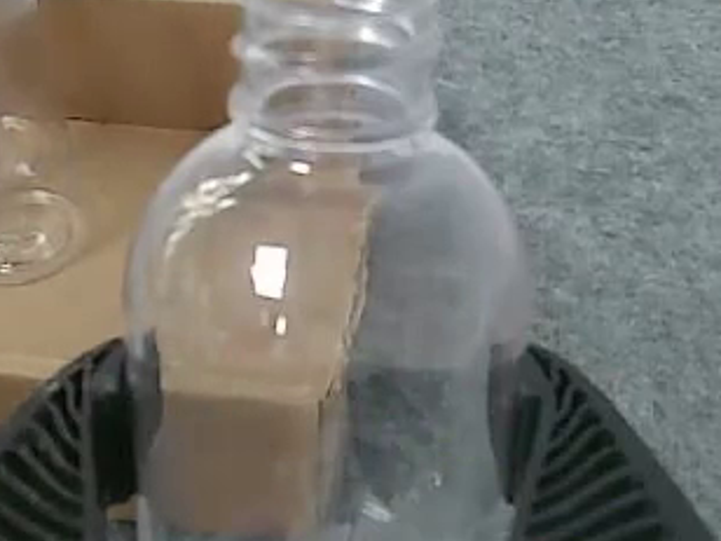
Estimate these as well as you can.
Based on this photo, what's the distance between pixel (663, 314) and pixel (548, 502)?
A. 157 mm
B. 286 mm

B.

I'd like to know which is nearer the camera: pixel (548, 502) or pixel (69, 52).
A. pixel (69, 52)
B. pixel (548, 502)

B.

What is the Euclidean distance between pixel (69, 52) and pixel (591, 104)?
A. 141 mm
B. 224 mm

B.

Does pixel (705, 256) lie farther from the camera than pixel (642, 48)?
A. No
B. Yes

A.

